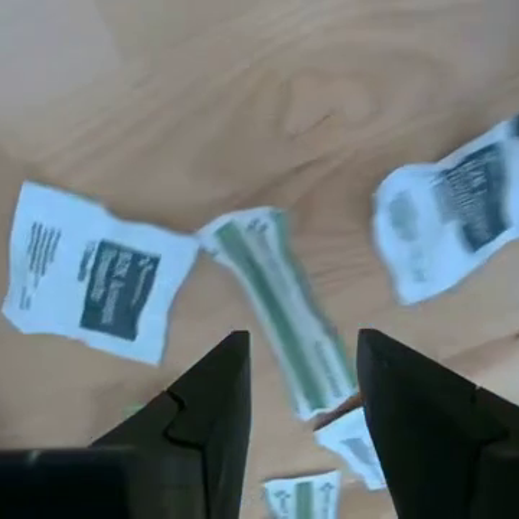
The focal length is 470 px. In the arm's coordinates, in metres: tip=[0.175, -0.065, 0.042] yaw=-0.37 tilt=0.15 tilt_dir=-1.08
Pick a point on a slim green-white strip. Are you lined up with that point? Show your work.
Slim green-white strip: pixel (276, 294)
Spot straight below the gripper: (271, 257)
Offset right in the picture ≈ 0.001 m
Offset up in the picture ≈ -0.014 m
Picture right, in the arm's axes = (cos(yaw), sin(yaw)) = (cos(-0.37), sin(-0.37)) = (0.932, -0.362)
Picture up, in the arm's axes = (-sin(yaw), cos(yaw)) = (0.362, 0.932)
Move = offset right × picture right + offset up × picture up = 0.001 × (0.932, -0.362) + (-0.014) × (0.362, 0.932) = (-0.004, -0.013) m
Target = tip + move = (0.175, -0.065) + (-0.004, -0.013) = (0.171, -0.078) m
Length of the move = √((-0.004)² + (-0.013)²) = 0.014 m
Lined up (within 0.02 m)? 0.014 < 0.02, so yes
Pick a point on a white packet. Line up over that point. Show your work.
White packet: pixel (94, 274)
Spot straight below the gripper: (271, 257)
Offset right in the picture ≈ -0.057 m
Offset up in the picture ≈ -0.003 m
Picture right, in the arm's axes = (cos(yaw), sin(yaw)) = (cos(-0.37), sin(-0.37)) = (0.932, -0.362)
Picture up, in the arm's axes = (-sin(yaw), cos(yaw)) = (0.362, 0.932)
Move = offset right × picture right + offset up × picture up = -0.057 × (0.932, -0.362) + (-0.003) × (0.362, 0.932) = (-0.054, 0.018) m
Target = tip + move = (0.175, -0.065) + (-0.054, 0.018) = (0.121, -0.047) m
Length of the move = √((-0.054)² + 0.018²) = 0.057 m
Lined up before the move (within 0.02 m)? 0.057 ≥ 0.02, so no
